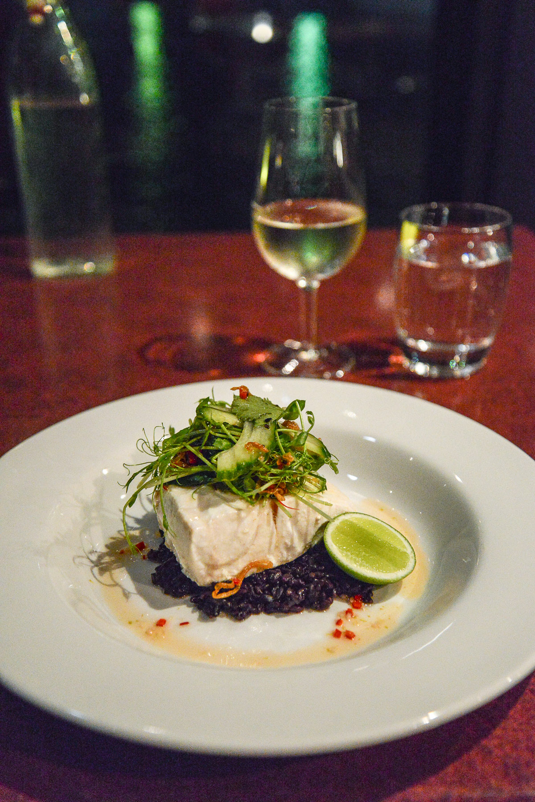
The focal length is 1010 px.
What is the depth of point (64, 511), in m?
0.512
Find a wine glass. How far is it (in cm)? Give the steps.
Position in the image: (310, 215)
Edge pixels: (307, 374), (310, 100)
Size in pixels = √((310 − 307)² + (374 − 100)²) = 274 px
True size ≈ 17.5 cm
Depth = focal length × true size / size in pixels = 1010 × 17.5 / 274 = 64.5 cm
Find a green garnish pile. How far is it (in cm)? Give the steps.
Position in the image: (238, 452)
Edge pixels: (127, 467), (325, 448)
Size in pixels = √((325 − 127)² + (467 − 448)²) = 199 px
True size ≈ 10.1 cm
Depth = focal length × true size / size in pixels = 1010 × 10.1 / 199 = 51.3 cm
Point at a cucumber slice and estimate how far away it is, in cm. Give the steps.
Position in the image: (241, 453)
Edge pixels: (217, 479), (272, 421)
Size in pixels = √((272 − 217)² + (479 − 421)²) = 80 px
True size ≈ 3.9 cm
Depth = focal length × true size / size in pixels = 1010 × 3.9 / 80 = 49.2 cm
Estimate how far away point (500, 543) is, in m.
0.462
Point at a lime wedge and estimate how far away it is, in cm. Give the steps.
Position in the image: (368, 549)
Edge pixels: (326, 527), (411, 569)
Size in pixels = √((411 − 326)² + (569 − 527)²) = 95 px
True size ≈ 4.6 cm
Depth = focal length × true size / size in pixels = 1010 × 4.6 / 95 = 48.9 cm
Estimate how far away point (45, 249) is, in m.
0.837
